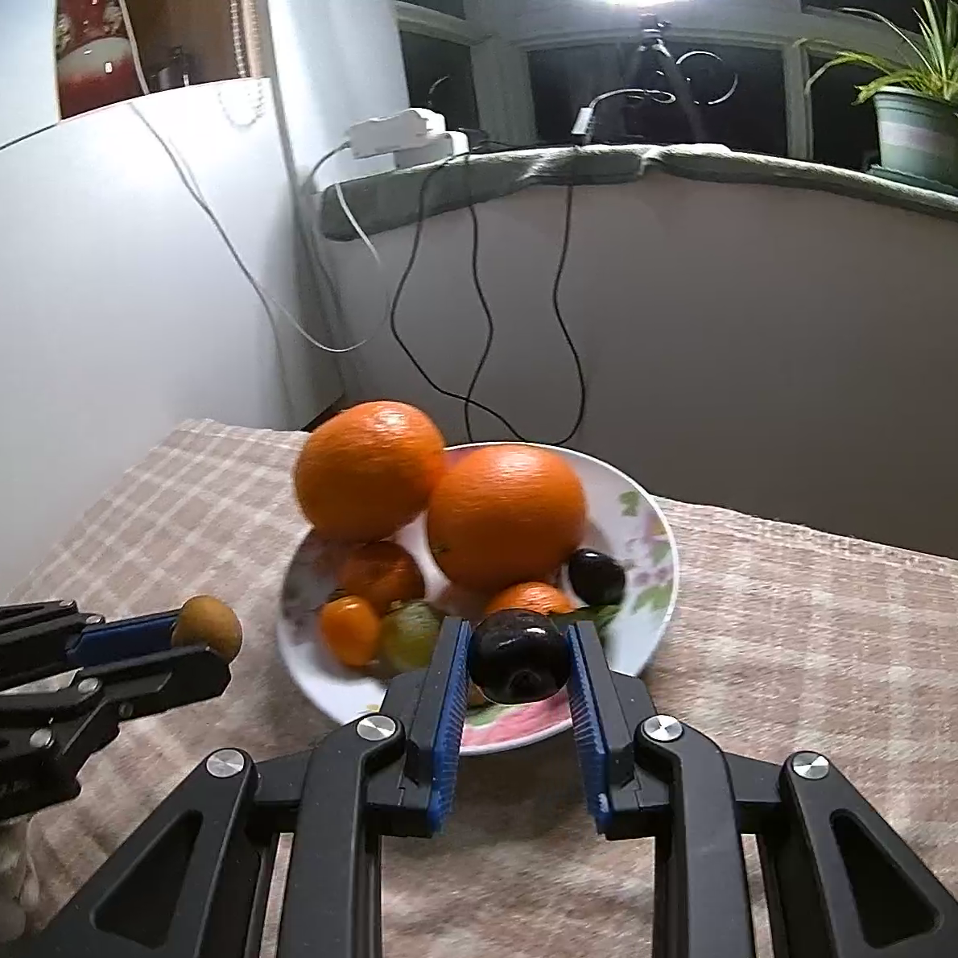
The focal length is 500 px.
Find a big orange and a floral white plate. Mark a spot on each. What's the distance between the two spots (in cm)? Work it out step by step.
Big orange: pixel (368, 470), depth: about 19.6 cm
Floral white plate: pixel (627, 528), depth: about 22.9 cm
Gap in the image plane: about 11.5 cm
Depth gap = 22.9 - 19.6 = 3.3 cm
Distance = sqrt(gap in the image plane^2 + depth gap^2) = sqrt(11.5^2 + 3.3^2) = 12.0 cm
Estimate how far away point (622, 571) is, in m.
0.203
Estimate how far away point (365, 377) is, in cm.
69.3
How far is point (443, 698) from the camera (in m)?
0.089
